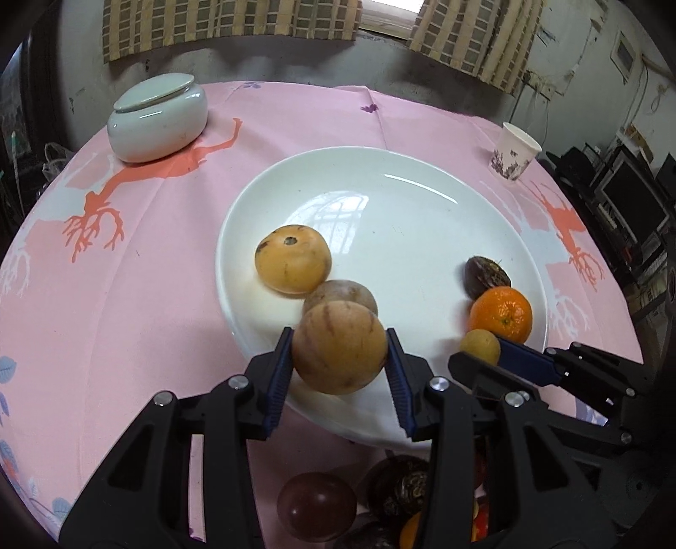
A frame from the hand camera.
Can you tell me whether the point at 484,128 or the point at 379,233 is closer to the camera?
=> The point at 379,233.
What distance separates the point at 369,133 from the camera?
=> 31.2 cm.
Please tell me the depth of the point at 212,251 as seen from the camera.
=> 17.5 cm.
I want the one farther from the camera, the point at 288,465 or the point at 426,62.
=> The point at 426,62.
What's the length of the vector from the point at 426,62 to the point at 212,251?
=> 98.4 cm.
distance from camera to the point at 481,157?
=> 35.7 cm.
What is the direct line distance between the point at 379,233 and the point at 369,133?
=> 18.1 cm.
